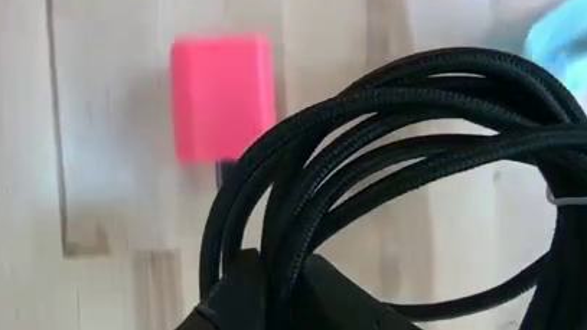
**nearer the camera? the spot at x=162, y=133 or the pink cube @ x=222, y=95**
the pink cube @ x=222, y=95

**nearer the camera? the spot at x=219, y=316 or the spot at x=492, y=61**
the spot at x=219, y=316

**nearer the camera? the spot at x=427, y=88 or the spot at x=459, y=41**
the spot at x=427, y=88

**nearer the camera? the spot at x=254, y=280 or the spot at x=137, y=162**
the spot at x=254, y=280

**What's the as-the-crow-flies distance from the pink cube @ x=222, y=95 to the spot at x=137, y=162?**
0.049 m

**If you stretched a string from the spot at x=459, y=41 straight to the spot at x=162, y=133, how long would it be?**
0.126 m

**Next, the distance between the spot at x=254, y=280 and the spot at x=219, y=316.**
0.017 m

